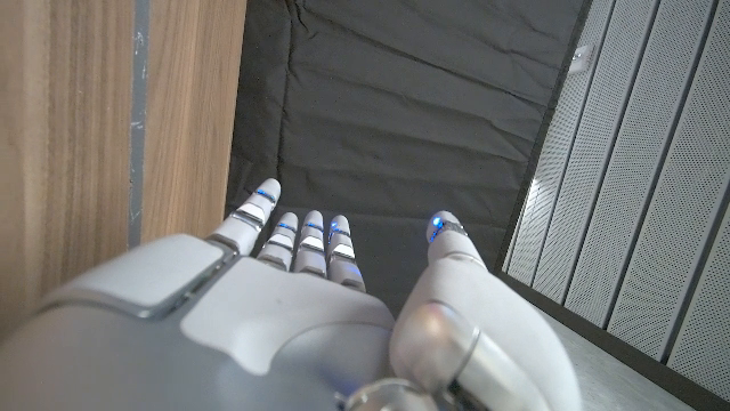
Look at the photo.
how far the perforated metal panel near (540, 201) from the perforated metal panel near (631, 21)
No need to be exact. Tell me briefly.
Looks like 0.89 m.
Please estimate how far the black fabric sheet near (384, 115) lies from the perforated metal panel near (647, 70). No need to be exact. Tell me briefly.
Somewhere around 1.39 m.
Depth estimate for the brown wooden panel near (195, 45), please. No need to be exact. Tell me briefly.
About 0.29 m.
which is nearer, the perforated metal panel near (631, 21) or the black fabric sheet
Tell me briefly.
Looks like the black fabric sheet.
